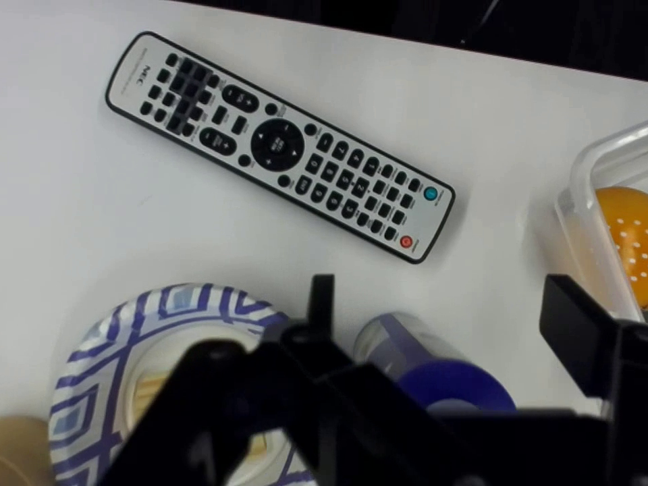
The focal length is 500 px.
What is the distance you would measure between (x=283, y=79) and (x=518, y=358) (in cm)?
22.8

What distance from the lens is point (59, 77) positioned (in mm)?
308

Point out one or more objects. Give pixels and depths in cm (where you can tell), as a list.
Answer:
- clear bin [646,136]
- purple bottle [426,361]: 17.0 cm
- orange dotted toy [642,237]: 26.9 cm

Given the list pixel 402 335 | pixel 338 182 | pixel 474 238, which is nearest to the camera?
pixel 402 335

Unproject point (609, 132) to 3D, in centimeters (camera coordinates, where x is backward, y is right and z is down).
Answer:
(-30.9, 18.2, -7.1)

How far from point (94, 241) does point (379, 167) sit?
17.7cm

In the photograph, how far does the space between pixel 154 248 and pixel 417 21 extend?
1.033 meters

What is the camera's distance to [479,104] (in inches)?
12.16

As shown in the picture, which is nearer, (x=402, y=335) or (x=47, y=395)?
(x=402, y=335)

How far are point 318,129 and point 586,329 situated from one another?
0.195 m

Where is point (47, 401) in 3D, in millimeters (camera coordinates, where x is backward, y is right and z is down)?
(-302, -164, 94)

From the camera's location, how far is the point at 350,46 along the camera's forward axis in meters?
0.309

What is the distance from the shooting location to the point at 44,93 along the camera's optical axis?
307mm

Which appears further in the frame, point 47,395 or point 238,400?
point 47,395

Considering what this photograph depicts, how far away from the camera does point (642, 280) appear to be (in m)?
0.271

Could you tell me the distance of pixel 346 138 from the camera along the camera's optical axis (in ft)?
0.942

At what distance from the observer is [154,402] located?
9.8 cm

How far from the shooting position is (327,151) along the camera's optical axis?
0.288 m
